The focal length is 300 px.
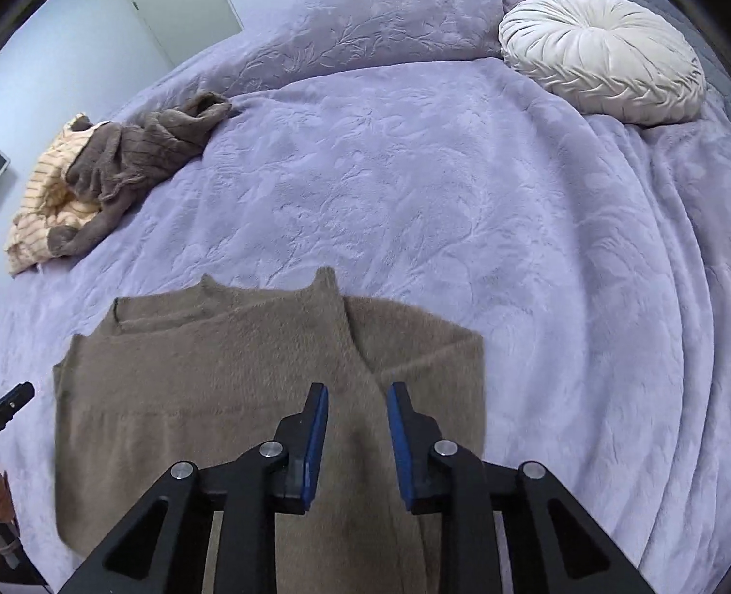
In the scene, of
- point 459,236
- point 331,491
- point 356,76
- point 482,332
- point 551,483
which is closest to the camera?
point 551,483

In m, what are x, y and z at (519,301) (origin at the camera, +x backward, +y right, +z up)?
(-0.182, 0.103, -0.002)

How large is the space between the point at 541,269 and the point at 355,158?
0.638 ft

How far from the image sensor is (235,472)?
2.50 inches

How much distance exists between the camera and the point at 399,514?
129 mm

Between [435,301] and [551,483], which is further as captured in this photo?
[435,301]

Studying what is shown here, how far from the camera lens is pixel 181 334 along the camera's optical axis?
209 millimetres

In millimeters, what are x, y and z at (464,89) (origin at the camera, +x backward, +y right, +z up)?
(-303, 130, 271)

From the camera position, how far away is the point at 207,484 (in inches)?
2.46

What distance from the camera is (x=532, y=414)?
151 mm

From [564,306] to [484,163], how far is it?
14.3 cm

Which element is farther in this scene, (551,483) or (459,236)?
(459,236)

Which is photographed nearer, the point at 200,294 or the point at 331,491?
the point at 331,491

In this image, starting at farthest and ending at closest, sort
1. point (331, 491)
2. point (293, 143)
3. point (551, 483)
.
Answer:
1. point (293, 143)
2. point (331, 491)
3. point (551, 483)

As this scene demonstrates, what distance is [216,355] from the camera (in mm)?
197

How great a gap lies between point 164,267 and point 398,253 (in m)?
0.227

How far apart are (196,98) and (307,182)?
29.1 cm

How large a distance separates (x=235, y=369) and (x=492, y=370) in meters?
0.171

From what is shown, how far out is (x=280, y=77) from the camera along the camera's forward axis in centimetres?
37.5

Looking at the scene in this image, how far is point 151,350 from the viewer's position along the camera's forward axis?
0.681ft

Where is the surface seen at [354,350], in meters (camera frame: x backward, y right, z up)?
(-0.184, -0.007, -0.033)

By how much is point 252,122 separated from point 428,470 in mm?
419

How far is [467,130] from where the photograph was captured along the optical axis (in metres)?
0.258
